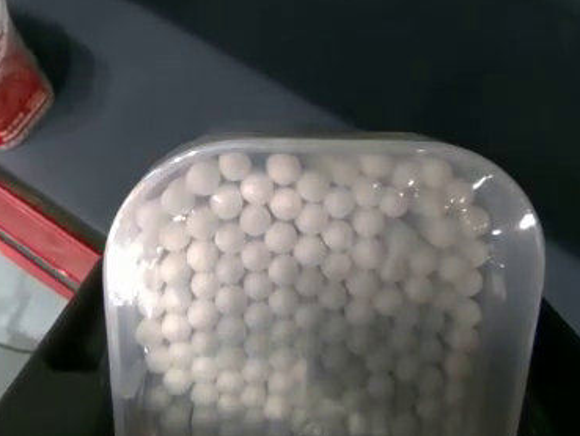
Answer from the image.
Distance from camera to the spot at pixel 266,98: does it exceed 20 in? Nope.
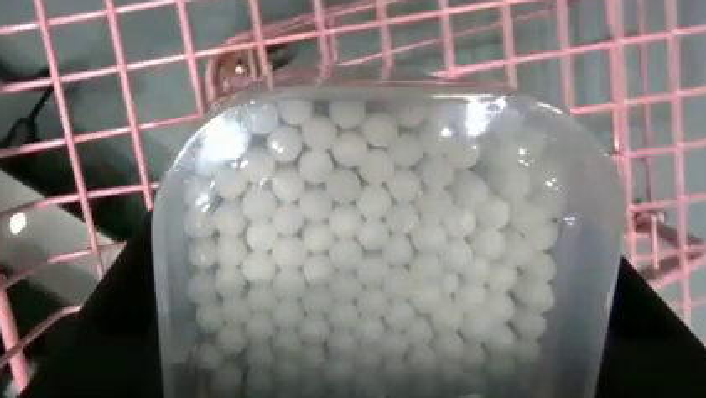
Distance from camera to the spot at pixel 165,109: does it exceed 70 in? Nope.
